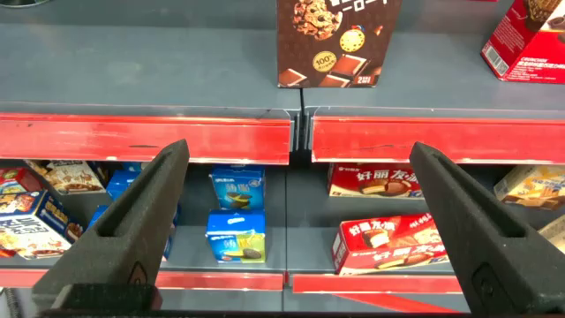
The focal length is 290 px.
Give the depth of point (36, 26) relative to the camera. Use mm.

Approx. 327 millimetres.

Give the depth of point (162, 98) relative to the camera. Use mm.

Approx. 254 millimetres.

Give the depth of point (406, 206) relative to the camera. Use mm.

Approx. 648 millimetres.

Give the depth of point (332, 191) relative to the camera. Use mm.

Approx. 659 millimetres.

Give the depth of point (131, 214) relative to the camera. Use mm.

Approx. 84 millimetres.

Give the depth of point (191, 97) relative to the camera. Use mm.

Approx. 255 millimetres.

